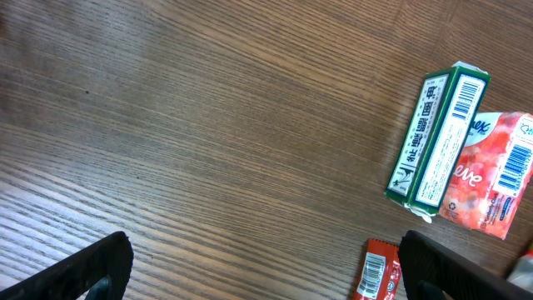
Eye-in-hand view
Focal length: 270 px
[request] Does the hand show up to the right of the red sachet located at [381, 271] in the frame?
[reply] no
[request] The red sachet stays where it is. Does the green box located at [454, 87] need to move up or down in the image to get there?
[reply] down
[request] Are the robot's fingers to the right of the green box located at [454, 87]?
[reply] no
[request] Is the gripper's fingertip position short of the red sachet after moving 50 mm forward?
[reply] yes
